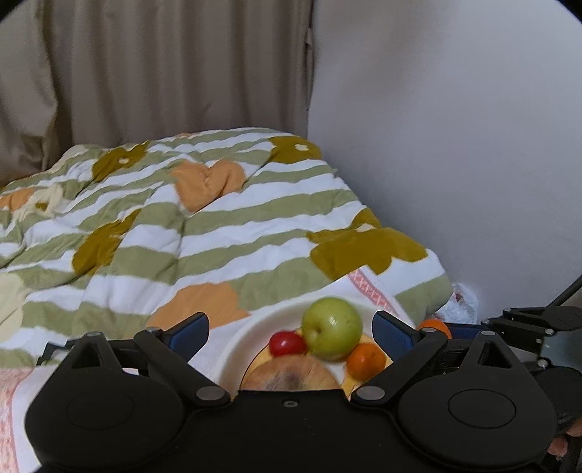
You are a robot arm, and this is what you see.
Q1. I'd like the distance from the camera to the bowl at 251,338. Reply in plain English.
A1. I'd say 22.7 centimeters.

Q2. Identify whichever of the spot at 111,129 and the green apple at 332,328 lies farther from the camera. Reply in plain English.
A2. Looks like the spot at 111,129.

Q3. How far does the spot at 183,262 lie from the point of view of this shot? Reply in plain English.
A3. That's 56.1 centimeters.

